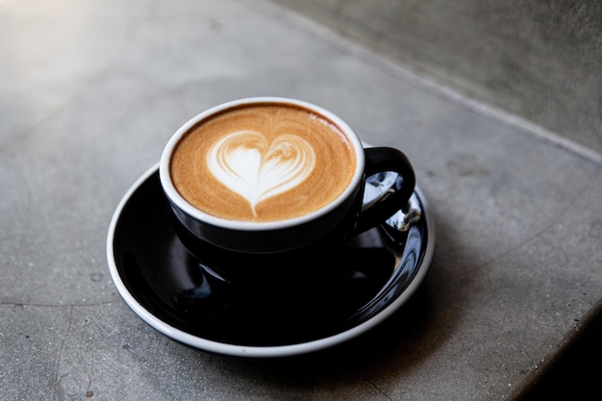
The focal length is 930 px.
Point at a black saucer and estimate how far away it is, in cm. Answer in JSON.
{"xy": [265, 304], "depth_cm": 40.9}
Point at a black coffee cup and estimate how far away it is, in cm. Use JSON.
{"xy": [279, 170], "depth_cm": 41.3}
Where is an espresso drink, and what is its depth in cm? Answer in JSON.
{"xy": [263, 162], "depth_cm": 41.9}
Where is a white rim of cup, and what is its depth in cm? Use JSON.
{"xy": [259, 225], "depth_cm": 37.7}
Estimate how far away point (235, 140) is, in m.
0.429
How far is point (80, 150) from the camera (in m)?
0.540
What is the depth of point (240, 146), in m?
0.426
